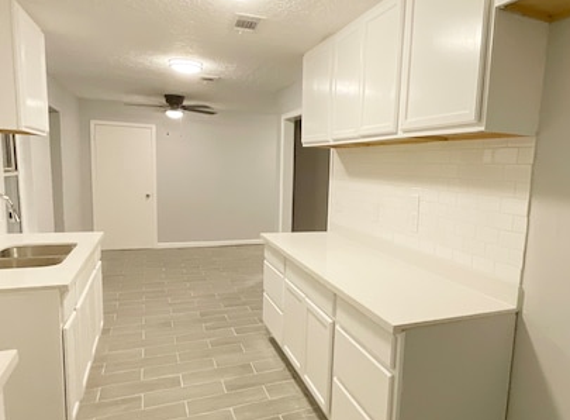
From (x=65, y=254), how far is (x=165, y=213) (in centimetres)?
385

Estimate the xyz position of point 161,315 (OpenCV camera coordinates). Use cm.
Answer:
(-111, 98, 398)

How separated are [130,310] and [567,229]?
3766mm

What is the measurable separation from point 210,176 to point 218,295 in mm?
2825

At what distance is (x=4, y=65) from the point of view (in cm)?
268

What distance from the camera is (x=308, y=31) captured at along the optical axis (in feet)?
9.28

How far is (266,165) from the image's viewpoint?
709cm

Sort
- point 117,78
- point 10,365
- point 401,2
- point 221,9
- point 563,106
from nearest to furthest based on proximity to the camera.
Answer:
point 10,365 < point 563,106 < point 401,2 < point 221,9 < point 117,78

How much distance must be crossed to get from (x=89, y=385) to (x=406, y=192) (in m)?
2.35

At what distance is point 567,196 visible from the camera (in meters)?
1.42

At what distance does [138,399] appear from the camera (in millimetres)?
2598

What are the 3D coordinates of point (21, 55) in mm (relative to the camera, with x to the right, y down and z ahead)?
(-1538, -917, 2749)

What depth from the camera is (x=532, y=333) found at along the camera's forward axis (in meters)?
1.56

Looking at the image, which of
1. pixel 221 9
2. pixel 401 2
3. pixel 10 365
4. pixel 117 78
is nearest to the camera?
pixel 10 365

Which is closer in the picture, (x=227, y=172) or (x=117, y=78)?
(x=117, y=78)

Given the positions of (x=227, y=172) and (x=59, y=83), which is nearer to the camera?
(x=59, y=83)

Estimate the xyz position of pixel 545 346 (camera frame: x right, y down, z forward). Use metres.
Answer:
(1.06, 0.56, 1.51)

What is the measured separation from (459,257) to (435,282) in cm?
18

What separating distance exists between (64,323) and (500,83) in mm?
2212

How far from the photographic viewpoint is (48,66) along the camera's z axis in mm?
4490

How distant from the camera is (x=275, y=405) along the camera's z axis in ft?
8.10

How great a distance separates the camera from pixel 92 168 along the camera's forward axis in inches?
258

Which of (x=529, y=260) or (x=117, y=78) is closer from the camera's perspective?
(x=529, y=260)
